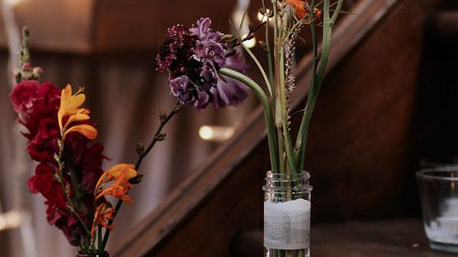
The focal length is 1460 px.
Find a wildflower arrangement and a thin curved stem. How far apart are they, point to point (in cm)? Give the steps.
Wildflower arrangement: pixel (73, 158), depth ≈ 113.7 cm
Thin curved stem: pixel (264, 108), depth ≈ 106.7 cm
Offset in the image plane ≈ 15.2 cm
Depth offset = 113.7 - 106.7 = 7.0 cm
Straight-line distance = √(offset in the image plane² + depth offset²) = √(15.2² + 7.0²) = 16.7 cm
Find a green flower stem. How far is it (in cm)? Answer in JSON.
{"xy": [315, 74], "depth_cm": 106.2}
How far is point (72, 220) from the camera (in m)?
1.128
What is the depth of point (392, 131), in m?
1.329
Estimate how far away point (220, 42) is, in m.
1.066
